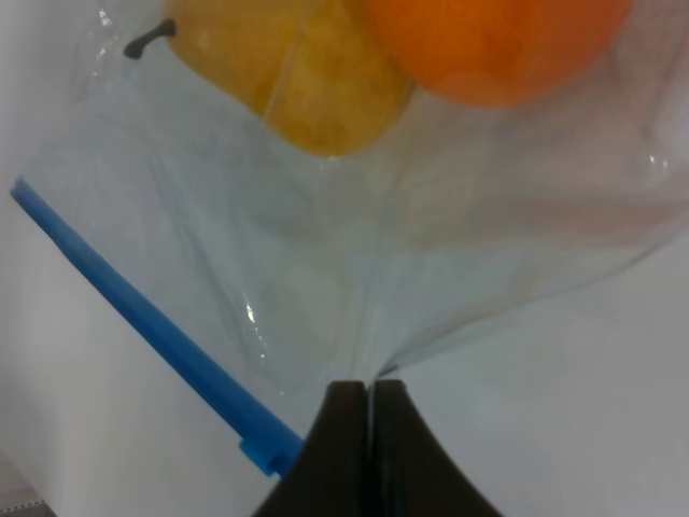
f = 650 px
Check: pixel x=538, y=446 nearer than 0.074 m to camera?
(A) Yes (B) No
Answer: B
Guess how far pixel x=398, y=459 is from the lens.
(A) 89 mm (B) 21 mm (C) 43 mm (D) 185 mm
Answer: A
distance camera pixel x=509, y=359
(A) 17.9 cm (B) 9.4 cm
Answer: A
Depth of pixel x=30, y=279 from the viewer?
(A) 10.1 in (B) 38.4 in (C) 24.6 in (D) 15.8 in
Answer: D
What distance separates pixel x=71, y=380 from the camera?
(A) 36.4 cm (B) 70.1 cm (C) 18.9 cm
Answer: A
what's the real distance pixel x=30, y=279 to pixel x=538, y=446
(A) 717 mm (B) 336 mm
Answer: B
